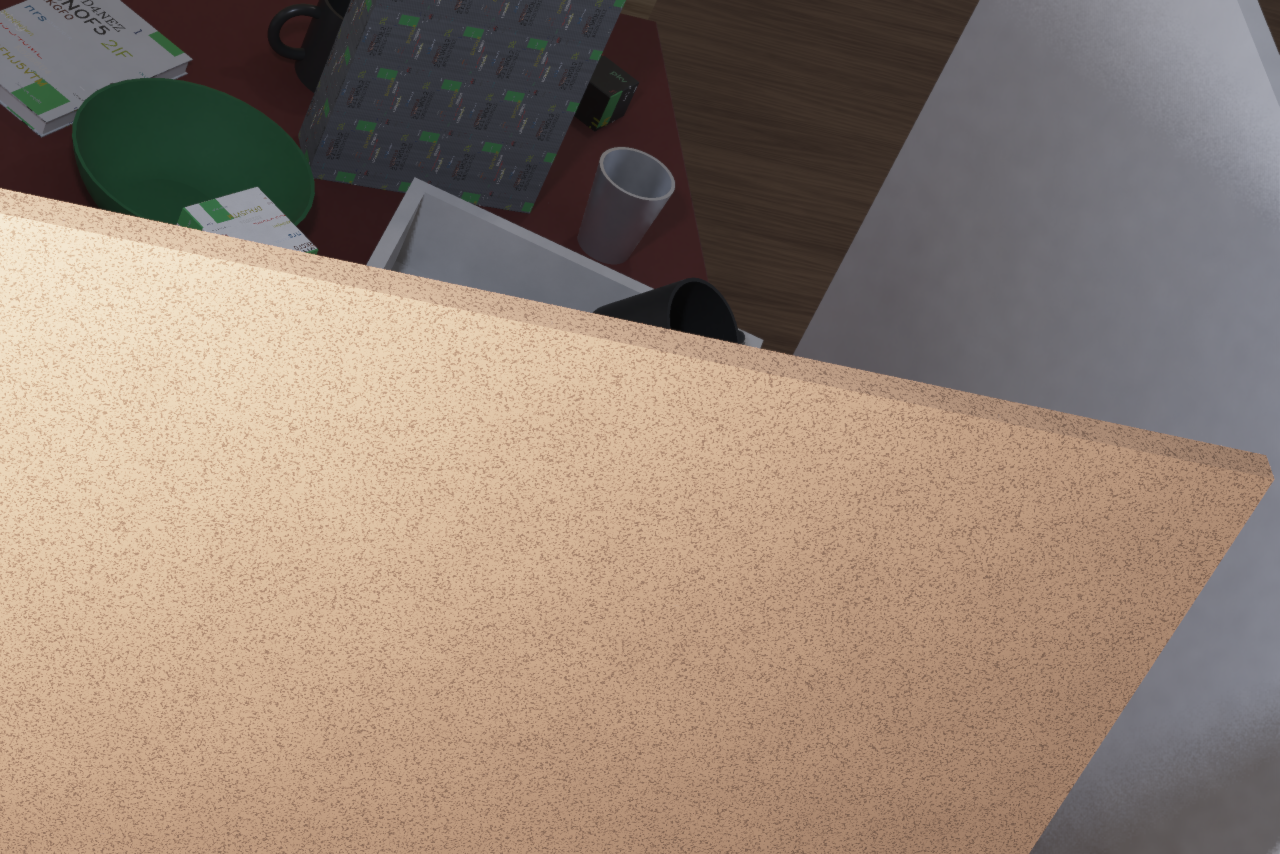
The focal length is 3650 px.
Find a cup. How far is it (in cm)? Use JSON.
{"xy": [623, 203], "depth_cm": 293.3}
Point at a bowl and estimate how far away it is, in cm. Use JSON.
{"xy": [183, 150], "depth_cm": 286.0}
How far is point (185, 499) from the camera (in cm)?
199.8
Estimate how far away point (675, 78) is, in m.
4.739
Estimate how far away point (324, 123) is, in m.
2.892
